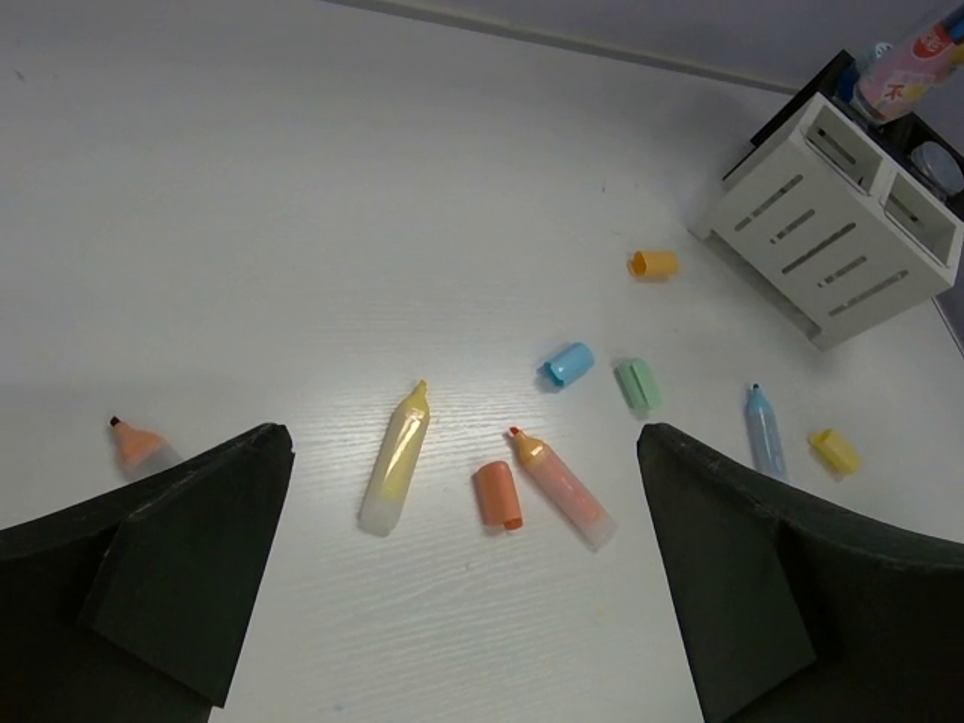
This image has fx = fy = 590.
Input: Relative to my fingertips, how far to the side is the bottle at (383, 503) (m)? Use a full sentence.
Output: The horizontal offset in the image from the tool tip to the bottle at (383, 503) is 0.056 metres left.
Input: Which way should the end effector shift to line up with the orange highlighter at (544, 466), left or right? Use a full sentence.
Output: Horizontally, the orange highlighter at (544, 466) is offset from the gripper to the right.
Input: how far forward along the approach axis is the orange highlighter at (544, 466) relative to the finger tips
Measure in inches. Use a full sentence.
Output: The along-axis distance from the fingertips to the orange highlighter at (544, 466) works out to 4.8 inches.
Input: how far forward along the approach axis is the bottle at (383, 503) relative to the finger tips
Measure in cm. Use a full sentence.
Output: The forward distance from the fingertips along the approach axis to the bottle at (383, 503) is 8.0 centimetres.
